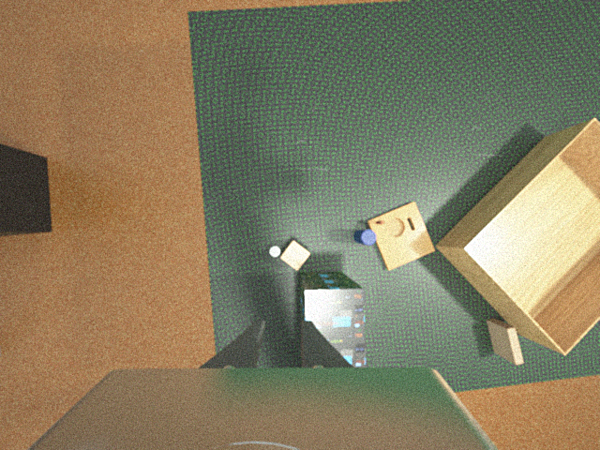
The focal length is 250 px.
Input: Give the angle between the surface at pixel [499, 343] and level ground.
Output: 90°
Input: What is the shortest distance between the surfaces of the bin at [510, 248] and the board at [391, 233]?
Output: 1.0 centimetres
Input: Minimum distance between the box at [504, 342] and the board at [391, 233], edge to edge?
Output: 18.9 centimetres
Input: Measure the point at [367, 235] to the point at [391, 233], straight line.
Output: 8.9 centimetres
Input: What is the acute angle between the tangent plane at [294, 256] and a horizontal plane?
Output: 0°
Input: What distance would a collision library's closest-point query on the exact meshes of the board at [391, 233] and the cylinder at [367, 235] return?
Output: 1.1 centimetres
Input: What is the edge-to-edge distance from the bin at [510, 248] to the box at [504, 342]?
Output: 1.6 centimetres
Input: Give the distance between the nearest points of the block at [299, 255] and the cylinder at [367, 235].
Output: 10.0 centimetres
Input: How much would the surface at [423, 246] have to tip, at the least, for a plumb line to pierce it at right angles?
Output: 0°
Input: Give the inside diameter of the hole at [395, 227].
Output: 4.1 centimetres
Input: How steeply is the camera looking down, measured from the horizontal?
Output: 87°
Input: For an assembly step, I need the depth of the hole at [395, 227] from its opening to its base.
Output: 0.8 centimetres
